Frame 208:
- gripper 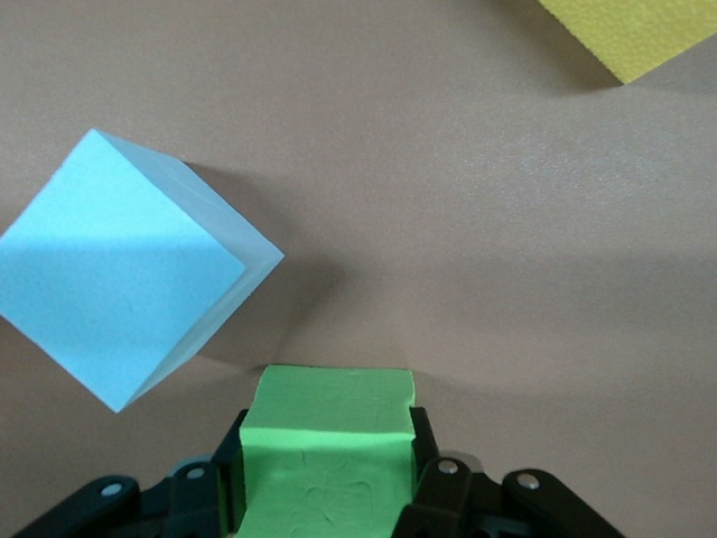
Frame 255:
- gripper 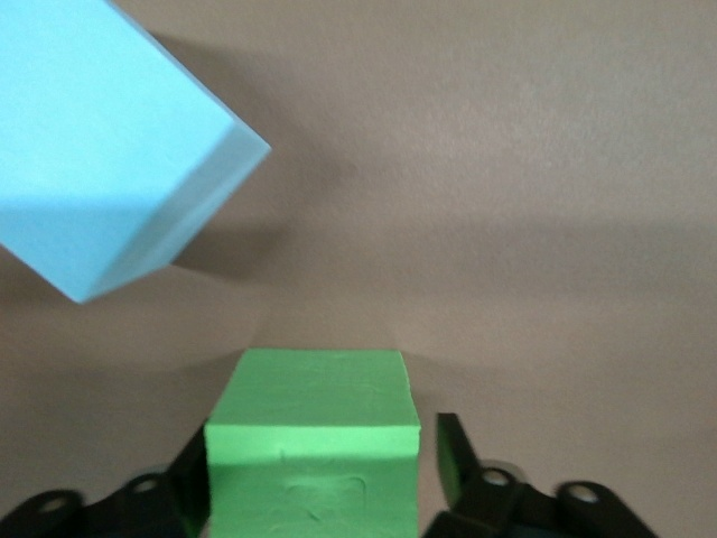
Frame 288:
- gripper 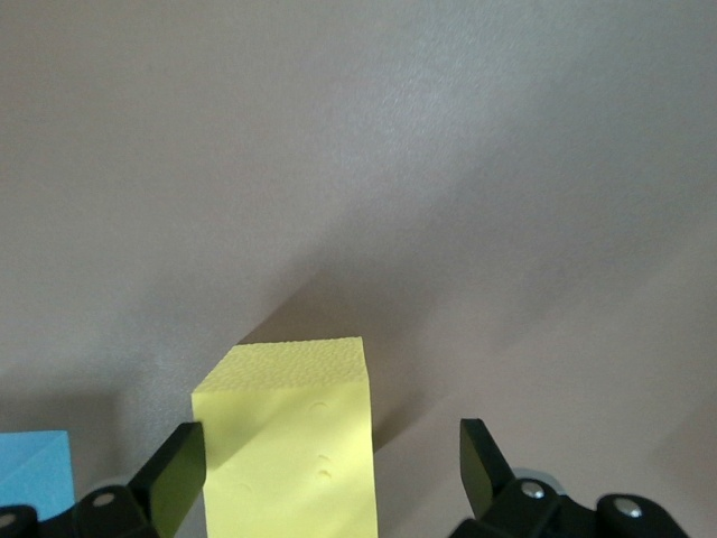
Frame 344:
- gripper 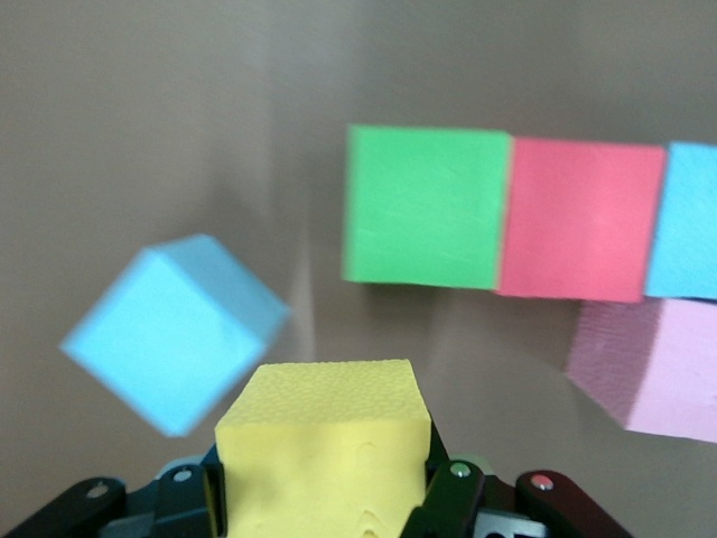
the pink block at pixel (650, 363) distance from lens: 18.1 cm
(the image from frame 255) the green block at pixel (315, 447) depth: 11.8 cm
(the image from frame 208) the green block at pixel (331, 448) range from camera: 13.2 cm
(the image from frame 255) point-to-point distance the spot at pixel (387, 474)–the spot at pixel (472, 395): 7.4 cm
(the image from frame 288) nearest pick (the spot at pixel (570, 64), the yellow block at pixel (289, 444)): The yellow block at pixel (289, 444)
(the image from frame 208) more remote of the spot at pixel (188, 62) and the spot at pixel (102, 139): The spot at pixel (188, 62)
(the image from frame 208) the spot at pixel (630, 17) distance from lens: 14.6 cm
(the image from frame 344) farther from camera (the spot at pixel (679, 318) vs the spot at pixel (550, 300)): The spot at pixel (550, 300)
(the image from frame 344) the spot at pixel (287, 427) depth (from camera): 12.0 cm
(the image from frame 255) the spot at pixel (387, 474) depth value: 12.1 cm
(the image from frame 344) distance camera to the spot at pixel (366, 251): 17.3 cm
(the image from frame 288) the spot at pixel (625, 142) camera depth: 20.4 cm
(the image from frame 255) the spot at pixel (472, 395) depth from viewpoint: 18.3 cm
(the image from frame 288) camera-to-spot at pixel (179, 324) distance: 20.3 cm
